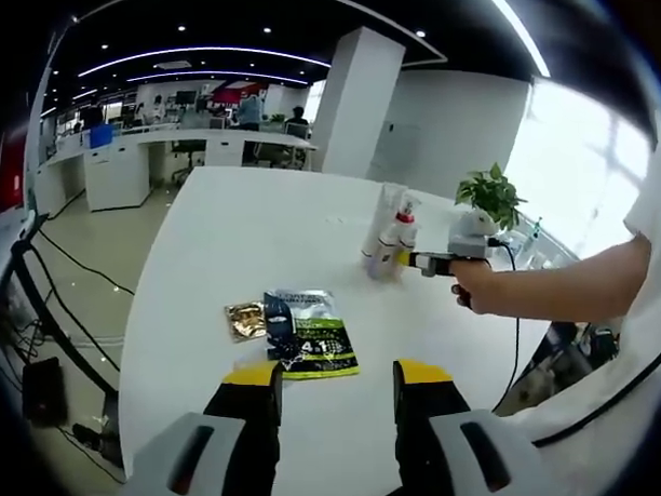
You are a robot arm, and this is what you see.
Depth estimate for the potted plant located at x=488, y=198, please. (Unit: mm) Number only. 907
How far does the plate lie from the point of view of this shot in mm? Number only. Not in the image
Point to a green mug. No green mug in this image
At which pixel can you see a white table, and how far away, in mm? x=227, y=233, 464mm
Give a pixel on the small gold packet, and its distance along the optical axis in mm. x=245, y=320, 291mm
